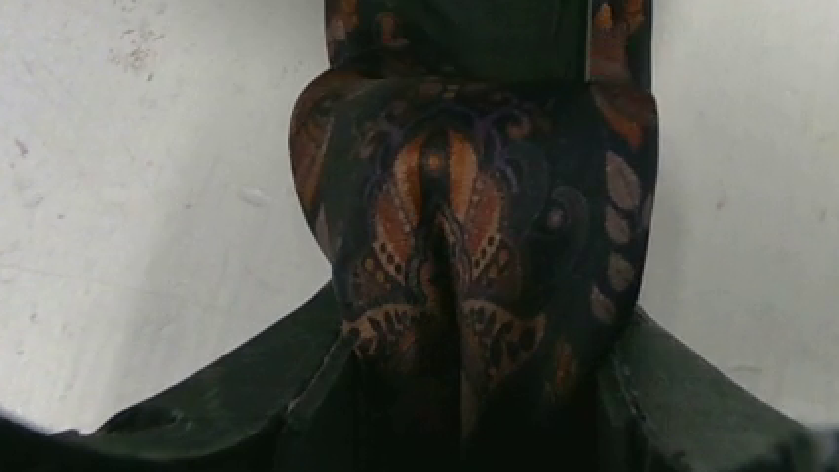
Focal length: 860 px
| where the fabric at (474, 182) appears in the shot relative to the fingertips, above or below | above |
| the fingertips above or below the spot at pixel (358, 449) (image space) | above |
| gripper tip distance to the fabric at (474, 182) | 0.06 m |
